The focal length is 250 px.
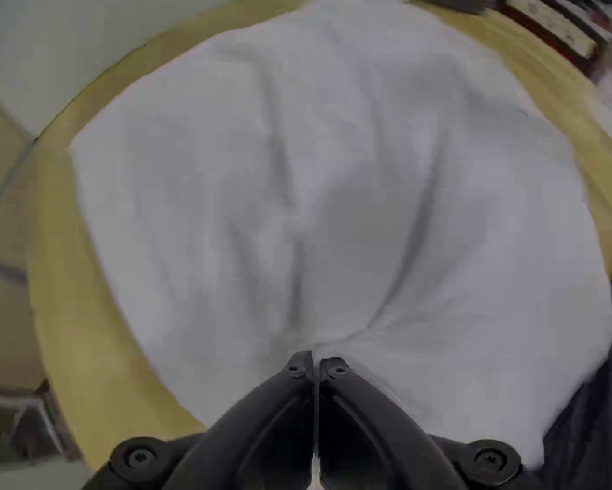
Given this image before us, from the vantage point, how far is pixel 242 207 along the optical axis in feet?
0.597

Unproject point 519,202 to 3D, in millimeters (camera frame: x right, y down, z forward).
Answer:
(185, -37, 165)

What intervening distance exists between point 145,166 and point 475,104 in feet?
1.100

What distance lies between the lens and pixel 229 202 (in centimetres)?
18.3

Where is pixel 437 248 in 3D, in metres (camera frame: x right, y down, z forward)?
(0.093, 0.003, 0.164)

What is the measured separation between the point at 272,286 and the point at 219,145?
129mm

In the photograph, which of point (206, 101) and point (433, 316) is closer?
point (433, 316)

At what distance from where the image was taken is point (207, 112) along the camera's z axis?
0.212m

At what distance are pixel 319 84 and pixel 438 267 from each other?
0.192 metres

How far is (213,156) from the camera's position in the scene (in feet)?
0.646

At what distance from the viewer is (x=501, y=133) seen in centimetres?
18.5

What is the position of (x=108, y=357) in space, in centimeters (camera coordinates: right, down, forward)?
(-16.4, 9.2, 15.3)

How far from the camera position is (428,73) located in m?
0.203

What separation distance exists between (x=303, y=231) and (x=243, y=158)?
0.081 meters

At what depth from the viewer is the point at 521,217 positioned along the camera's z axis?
16.3 cm

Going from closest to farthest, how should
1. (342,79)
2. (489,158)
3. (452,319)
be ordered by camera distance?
(452,319)
(489,158)
(342,79)

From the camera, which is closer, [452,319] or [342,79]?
[452,319]

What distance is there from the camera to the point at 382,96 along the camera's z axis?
0.657ft

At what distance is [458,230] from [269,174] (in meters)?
0.150

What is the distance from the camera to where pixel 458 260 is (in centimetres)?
16.1

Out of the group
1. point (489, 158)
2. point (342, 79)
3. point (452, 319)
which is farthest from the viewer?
point (342, 79)

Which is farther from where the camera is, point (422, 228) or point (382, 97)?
point (382, 97)

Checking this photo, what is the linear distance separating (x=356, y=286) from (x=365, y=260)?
19mm
